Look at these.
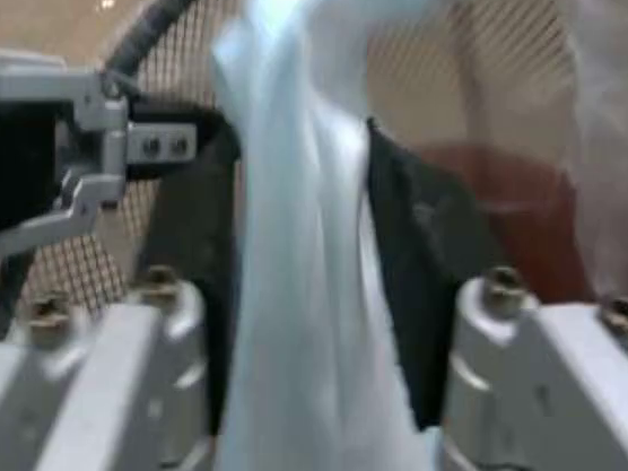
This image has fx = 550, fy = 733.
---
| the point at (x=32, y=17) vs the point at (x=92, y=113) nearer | point at (x=92, y=113) |
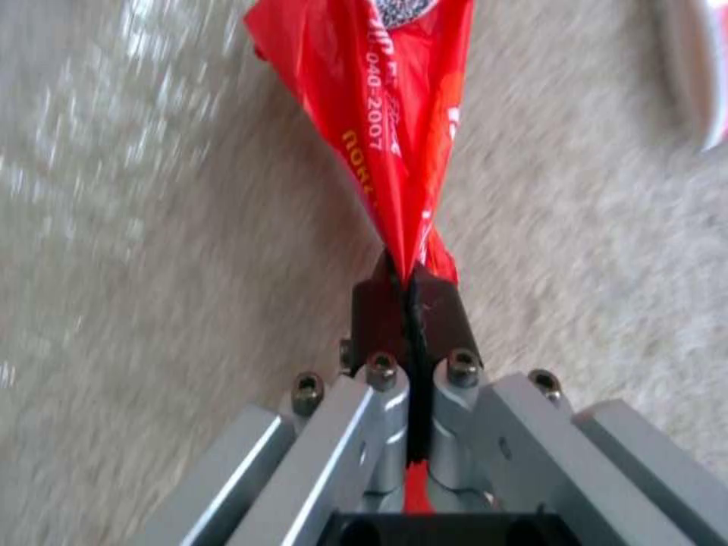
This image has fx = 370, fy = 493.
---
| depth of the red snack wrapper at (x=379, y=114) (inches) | 4.3 |
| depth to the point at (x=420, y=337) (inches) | 4.1 |
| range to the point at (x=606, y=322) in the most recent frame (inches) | 6.7 |
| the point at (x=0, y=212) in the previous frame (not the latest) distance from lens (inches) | 5.5 |
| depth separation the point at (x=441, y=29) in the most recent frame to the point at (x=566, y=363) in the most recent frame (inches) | 1.8 |
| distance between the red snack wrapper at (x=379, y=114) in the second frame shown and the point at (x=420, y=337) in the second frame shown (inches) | 2.0 |
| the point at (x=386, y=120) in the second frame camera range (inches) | 4.3 |
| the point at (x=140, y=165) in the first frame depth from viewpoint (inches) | 7.1 |
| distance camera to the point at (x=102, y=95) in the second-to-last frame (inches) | 6.4 |
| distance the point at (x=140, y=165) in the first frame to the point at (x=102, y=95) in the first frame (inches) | 1.0 |
